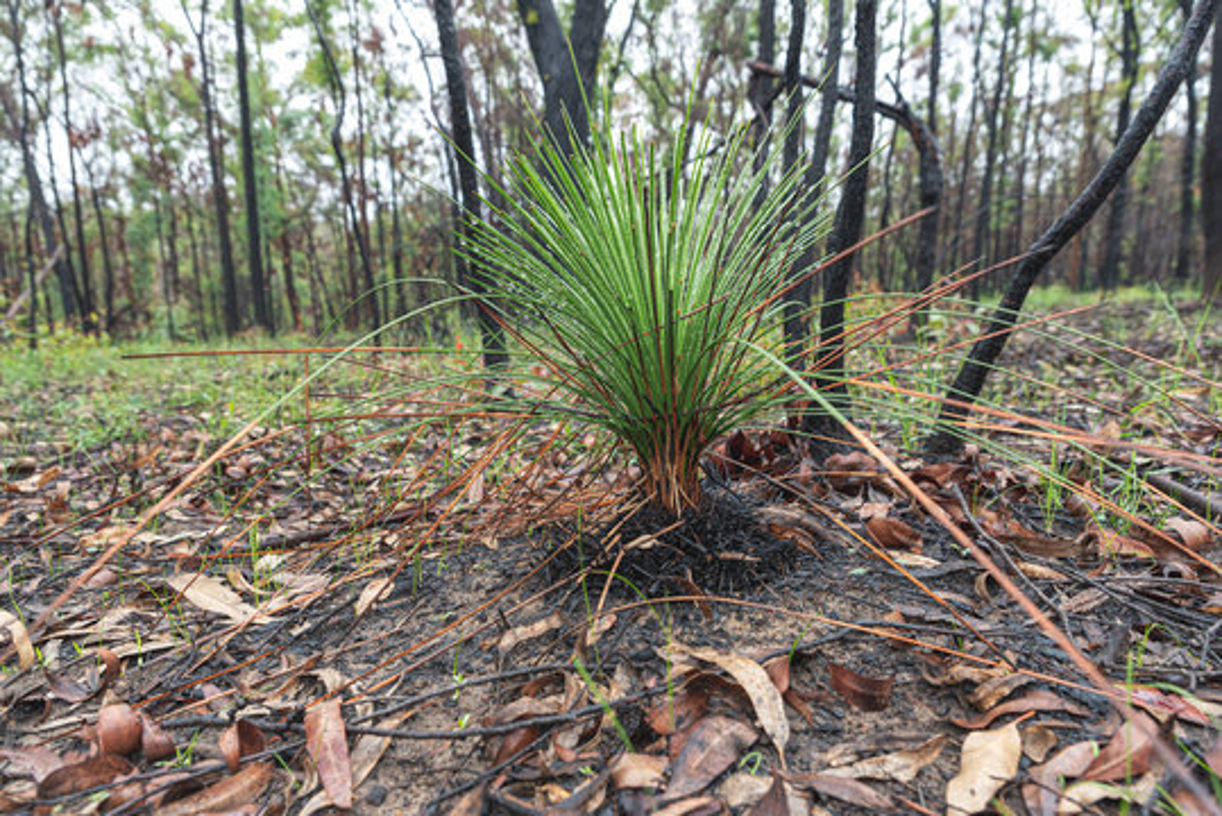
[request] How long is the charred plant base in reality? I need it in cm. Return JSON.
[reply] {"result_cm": 34.3}
